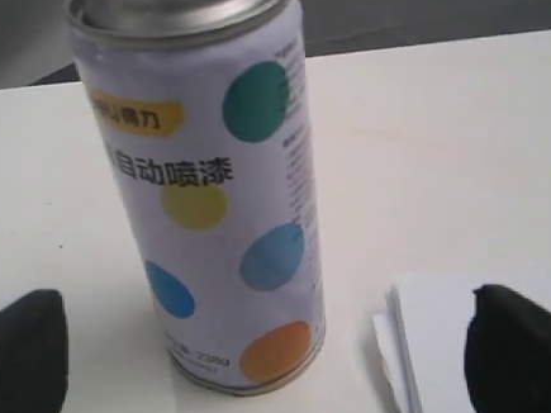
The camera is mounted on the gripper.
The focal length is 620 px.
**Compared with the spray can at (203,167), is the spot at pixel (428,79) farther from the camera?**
yes

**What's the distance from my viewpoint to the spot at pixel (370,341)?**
23 centimeters

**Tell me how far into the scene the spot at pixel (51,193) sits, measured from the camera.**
31 centimeters

